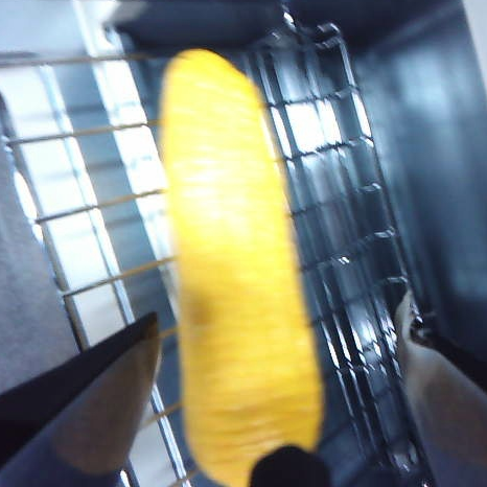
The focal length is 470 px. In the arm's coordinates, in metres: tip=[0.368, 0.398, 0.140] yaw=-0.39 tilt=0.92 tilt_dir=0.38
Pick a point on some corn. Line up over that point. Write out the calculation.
Corn: pixel (236, 330)
Where the gripper would land: (281, 325)
Error right in the image ≈ 0.001 m
Error up in the image ≈ -0.002 m
Image right, in the arm's axes = (cos(yaw), sin(yaw)) = (cos(-0.39), sin(-0.39)) = (0.925, -0.380)
Image up, in the arm's axes = (-sin(yaw), cos(yaw)) = (0.380, 0.925)
Move = error right * image right + error up * image up = 0.001 * (0.925, -0.380) + (-0.002) * (0.380, 0.925) = (0.000, -0.002) m
Target = tip + move = (0.368, 0.398) + (0.000, -0.002) = (0.368, 0.396) m
Length of the move = sqrt(0.000^2 + (-0.002)^2) = 0.002 m
Lined up already (within 0.02 m)? 0.002 < 0.02, so yes
